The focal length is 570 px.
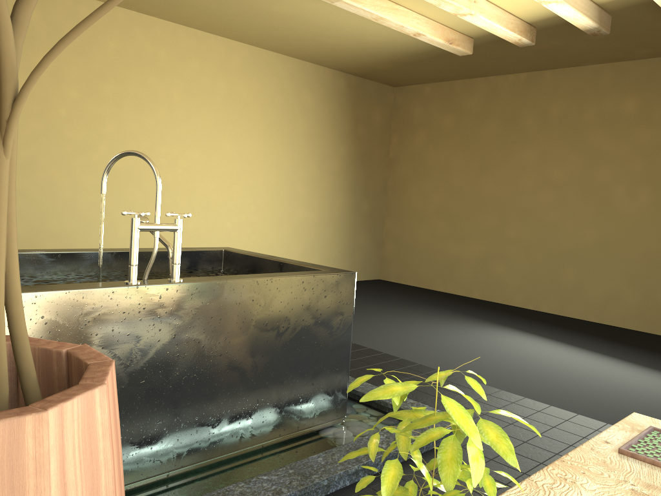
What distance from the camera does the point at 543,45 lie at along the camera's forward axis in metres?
5.39

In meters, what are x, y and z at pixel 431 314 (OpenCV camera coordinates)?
(1.01, 0.75, 5.75)

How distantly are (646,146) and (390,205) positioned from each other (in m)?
3.26

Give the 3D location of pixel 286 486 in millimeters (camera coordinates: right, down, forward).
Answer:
(-154, 860, 1991)

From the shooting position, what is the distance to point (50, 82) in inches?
189

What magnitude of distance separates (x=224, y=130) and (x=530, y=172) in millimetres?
3416

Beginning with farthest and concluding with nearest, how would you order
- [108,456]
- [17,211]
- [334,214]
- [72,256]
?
[334,214], [17,211], [72,256], [108,456]

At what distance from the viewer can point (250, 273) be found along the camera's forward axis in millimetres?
3140

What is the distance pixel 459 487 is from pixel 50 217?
4113mm

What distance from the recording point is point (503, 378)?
147 inches

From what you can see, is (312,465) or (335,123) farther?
(335,123)

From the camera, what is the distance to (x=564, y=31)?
495 centimetres

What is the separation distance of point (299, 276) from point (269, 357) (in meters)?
0.36

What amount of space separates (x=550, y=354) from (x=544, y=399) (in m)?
1.18

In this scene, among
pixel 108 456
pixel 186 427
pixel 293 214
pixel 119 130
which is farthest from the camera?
pixel 293 214

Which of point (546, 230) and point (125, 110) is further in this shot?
point (546, 230)

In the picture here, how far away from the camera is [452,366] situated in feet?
12.9

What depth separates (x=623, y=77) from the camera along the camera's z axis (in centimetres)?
575

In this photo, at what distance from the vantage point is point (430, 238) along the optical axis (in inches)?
292

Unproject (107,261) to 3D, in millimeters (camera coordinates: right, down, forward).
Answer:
(-1111, 113, 2851)

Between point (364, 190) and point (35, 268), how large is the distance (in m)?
5.39

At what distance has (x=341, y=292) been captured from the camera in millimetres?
2640

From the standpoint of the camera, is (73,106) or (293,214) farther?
(293,214)
